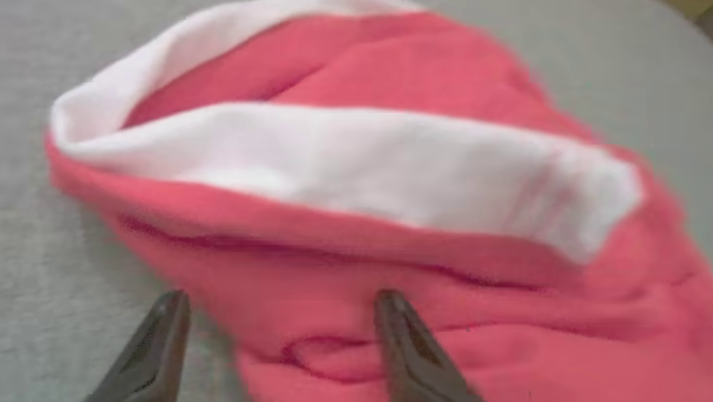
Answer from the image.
Q: Please tell me the depth of the spot at column 0, row 51 as seen from the camera.
A: 136 millimetres
Q: Which is closest to the camera between the spot at column 49, row 89 and the spot at column 16, row 250?
A: the spot at column 16, row 250
Q: Work out which of the spot at column 273, row 24 and the spot at column 707, row 213 is closer to the camera.
A: the spot at column 273, row 24
Q: Less than 600 millimetres from the camera: is that where the spot at column 643, row 119 is? Yes or no?
A: yes
Q: Estimate the camera's range to the spot at column 414, row 358.
A: 86 millimetres
